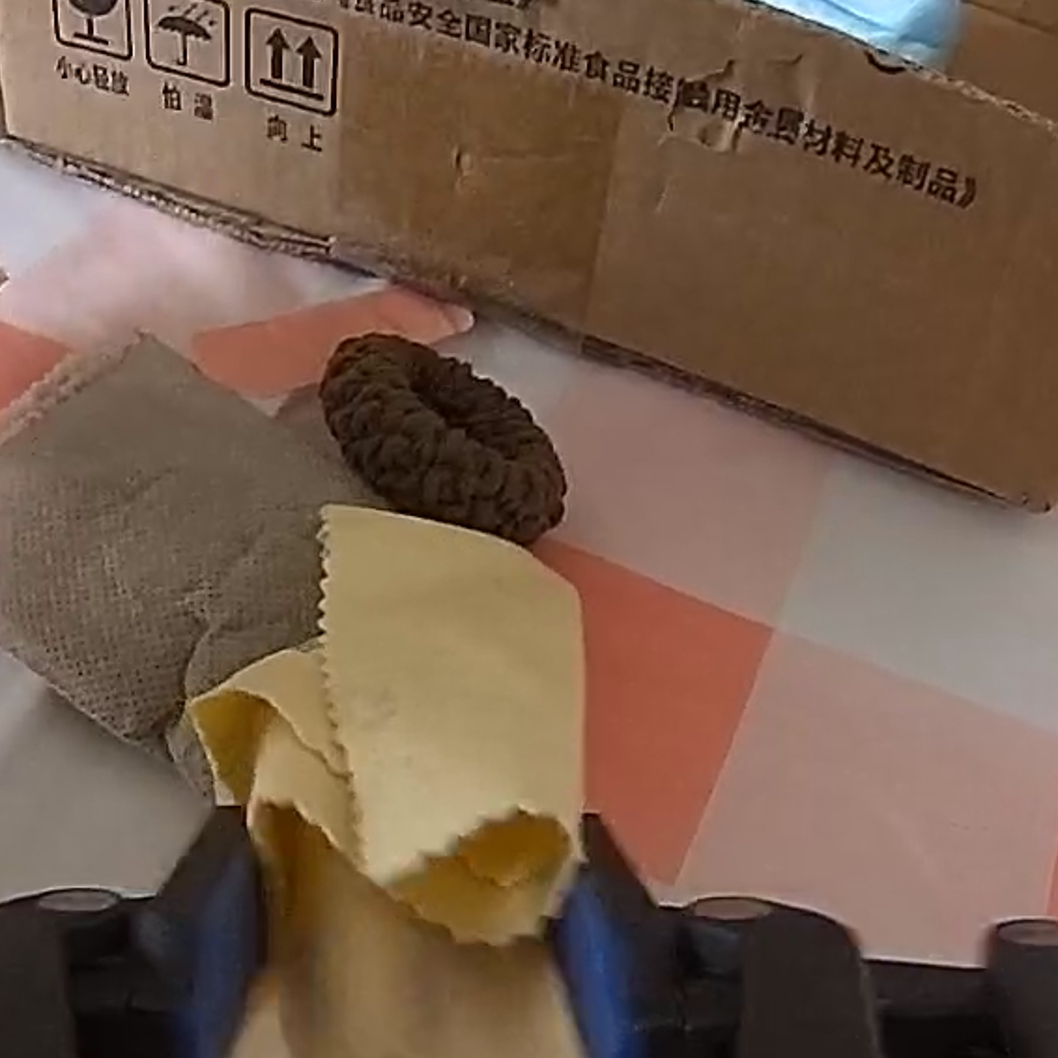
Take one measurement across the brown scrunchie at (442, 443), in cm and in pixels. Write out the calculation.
Real size ≈ 4.4 cm
Edges: (321, 389), (564, 494)
Apparent size = √((564 - 321)² + (494 - 389)²) = 265 px
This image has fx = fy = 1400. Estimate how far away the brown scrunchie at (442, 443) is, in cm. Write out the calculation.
Depth = focal length × real size / apparent size = 1400 × 4.4 / 265 = 23.2 cm
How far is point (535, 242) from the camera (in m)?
0.261
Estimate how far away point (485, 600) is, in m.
0.146
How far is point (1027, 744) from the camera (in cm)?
21.7
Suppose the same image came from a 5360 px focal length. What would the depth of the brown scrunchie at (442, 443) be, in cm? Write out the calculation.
Depth = focal length × real size / apparent size = 5360 × 4.4 / 265 = 89.0 cm
